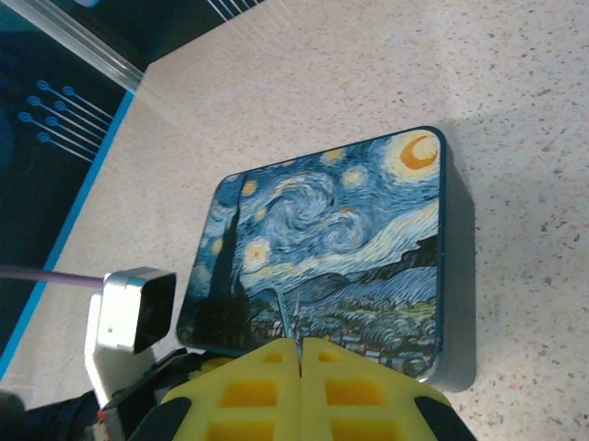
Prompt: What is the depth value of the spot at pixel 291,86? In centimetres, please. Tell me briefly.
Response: The camera sees the spot at pixel 291,86 at a depth of 41.5 centimetres.

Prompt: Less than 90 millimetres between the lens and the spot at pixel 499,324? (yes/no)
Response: No.

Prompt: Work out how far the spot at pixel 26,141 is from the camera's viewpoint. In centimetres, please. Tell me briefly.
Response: In camera coordinates, the spot at pixel 26,141 has a depth of 67.3 centimetres.

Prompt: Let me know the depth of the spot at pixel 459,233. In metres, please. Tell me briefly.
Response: Along the camera's viewing axis, the spot at pixel 459,233 is 0.218 metres out.

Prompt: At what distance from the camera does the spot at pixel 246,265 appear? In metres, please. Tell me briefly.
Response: The distance between the lens and the spot at pixel 246,265 is 0.229 metres.

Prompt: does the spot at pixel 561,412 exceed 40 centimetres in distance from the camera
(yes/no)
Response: No.

